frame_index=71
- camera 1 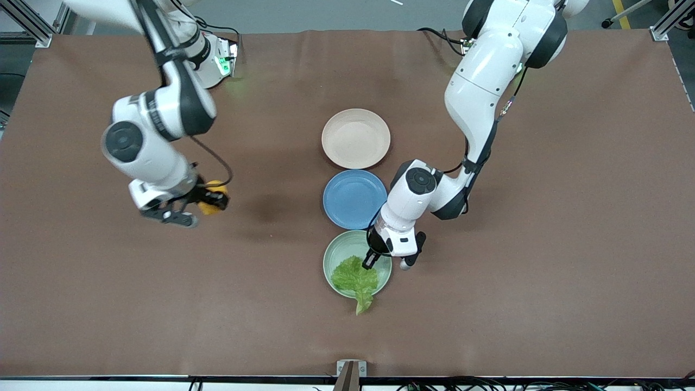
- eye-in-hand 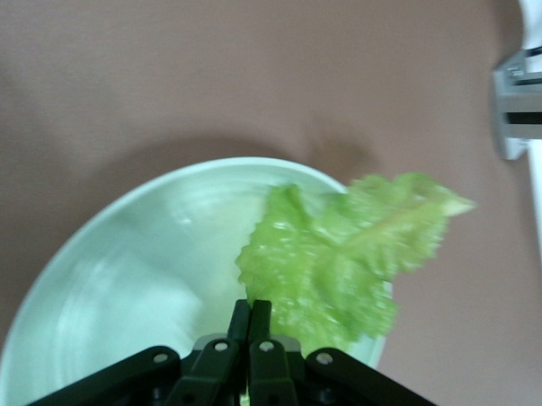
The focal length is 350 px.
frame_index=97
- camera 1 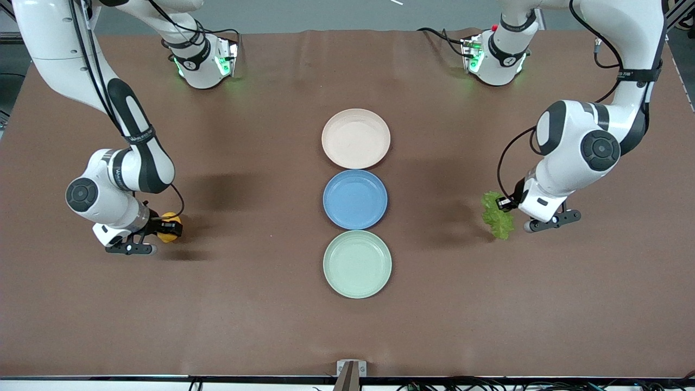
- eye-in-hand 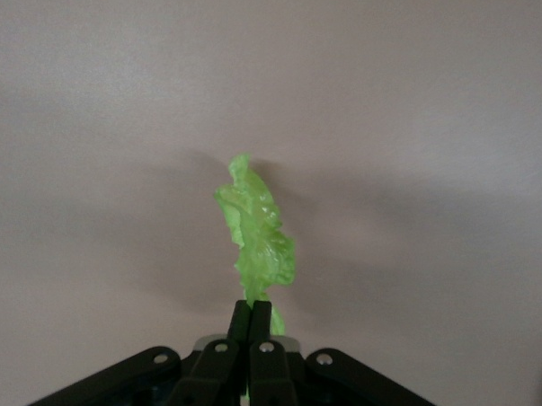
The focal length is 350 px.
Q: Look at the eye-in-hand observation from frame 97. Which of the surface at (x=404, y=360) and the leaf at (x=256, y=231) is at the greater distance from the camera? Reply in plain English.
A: In terms of distance to the camera, between the surface at (x=404, y=360) and the leaf at (x=256, y=231) the larger belongs to the surface at (x=404, y=360).
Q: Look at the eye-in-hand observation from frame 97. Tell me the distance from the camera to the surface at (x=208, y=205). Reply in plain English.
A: The scene depth at the surface at (x=208, y=205) is 28.6 cm.
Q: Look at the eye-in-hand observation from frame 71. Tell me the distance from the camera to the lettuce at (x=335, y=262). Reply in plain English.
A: The distance between the lens and the lettuce at (x=335, y=262) is 16.2 cm.
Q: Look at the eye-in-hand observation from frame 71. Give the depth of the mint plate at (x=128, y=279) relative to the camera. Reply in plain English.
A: The camera is separated from the mint plate at (x=128, y=279) by 15.1 cm.
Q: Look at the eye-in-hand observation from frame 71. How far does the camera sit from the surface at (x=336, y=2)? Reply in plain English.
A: The estimated depth of the surface at (x=336, y=2) from the camera is 18.4 cm.
